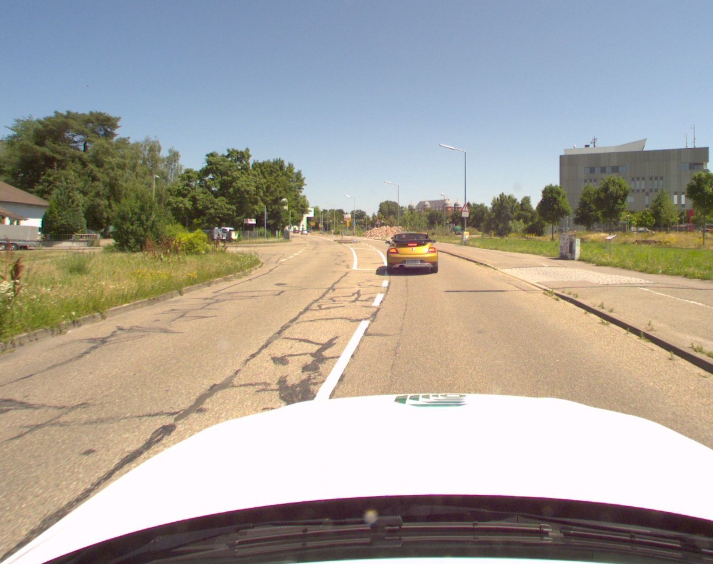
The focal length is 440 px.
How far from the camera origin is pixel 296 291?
12.2 metres

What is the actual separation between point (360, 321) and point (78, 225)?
44.1m

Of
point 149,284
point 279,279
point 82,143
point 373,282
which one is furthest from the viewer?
point 82,143

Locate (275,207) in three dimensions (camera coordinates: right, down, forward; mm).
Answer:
(-9285, -8921, 54265)

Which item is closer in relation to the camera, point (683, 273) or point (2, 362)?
point (2, 362)

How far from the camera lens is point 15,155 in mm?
71576

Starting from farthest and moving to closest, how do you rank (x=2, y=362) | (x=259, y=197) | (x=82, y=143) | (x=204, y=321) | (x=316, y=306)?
1. (x=82, y=143)
2. (x=259, y=197)
3. (x=316, y=306)
4. (x=204, y=321)
5. (x=2, y=362)

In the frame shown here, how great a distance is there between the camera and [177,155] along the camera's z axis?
83749mm

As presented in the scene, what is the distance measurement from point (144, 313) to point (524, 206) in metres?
71.6

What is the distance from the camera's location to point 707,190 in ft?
87.0

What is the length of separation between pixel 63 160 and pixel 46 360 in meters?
79.1

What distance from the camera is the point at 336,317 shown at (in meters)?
8.29

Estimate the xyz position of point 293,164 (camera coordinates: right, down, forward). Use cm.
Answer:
(-1097, -2101, 8042)

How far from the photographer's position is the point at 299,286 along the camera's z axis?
43.5 feet

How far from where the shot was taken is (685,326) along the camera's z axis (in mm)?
5726

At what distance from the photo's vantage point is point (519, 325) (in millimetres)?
6847

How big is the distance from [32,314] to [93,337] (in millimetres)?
1059

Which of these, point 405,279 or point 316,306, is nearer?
point 316,306

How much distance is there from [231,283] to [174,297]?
10.9 ft

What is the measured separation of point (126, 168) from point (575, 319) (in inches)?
3037

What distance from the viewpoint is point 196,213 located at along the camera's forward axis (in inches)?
1832

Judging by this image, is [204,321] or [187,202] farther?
[187,202]

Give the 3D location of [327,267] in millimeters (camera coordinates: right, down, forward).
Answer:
(-1091, -665, 19582)
